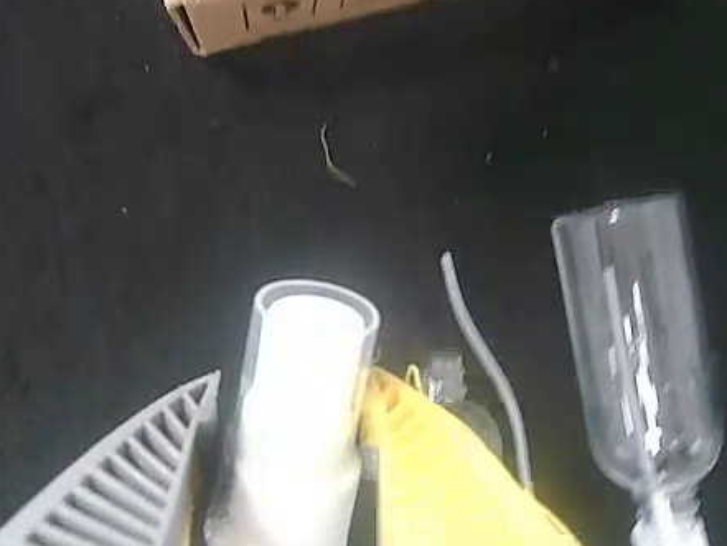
[INFO] depth at pixel (465, 355): 28 cm
[INFO] Euclidean distance pixel (32, 119) to pixel (520, 7): 18 cm
[INFO] line length pixel (307, 259) to pixel (200, 352): 5 cm
[INFO] pixel (17, 241) observed depth: 26 cm
[INFO] pixel (574, 137) range from camera: 28 cm
[INFO] real distance pixel (465, 355) to pixel (17, 241): 17 cm
[INFO] camera range to pixel (200, 352): 27 cm
[INFO] pixel (32, 119) distance to camera: 27 cm
